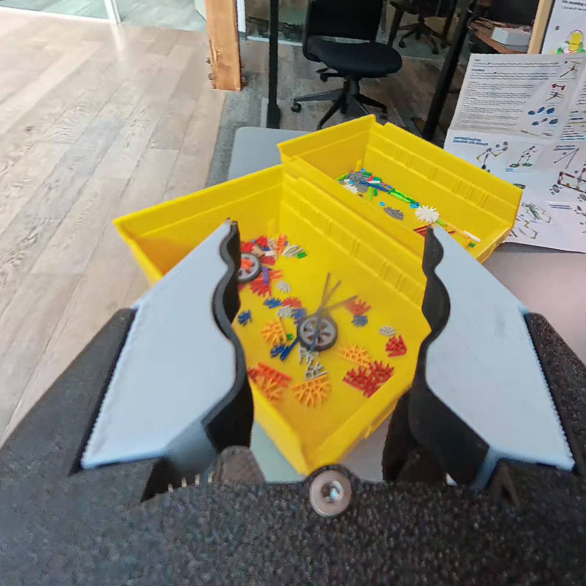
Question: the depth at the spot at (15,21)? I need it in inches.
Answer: 120.9 inches

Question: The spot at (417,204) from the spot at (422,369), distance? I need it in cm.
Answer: 57.0 centimetres

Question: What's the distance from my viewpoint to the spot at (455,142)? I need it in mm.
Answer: 625 millimetres

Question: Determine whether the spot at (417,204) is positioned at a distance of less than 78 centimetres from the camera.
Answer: yep

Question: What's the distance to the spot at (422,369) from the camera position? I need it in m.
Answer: 0.075 metres

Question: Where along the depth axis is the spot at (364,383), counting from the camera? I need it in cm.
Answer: 37.4 centimetres

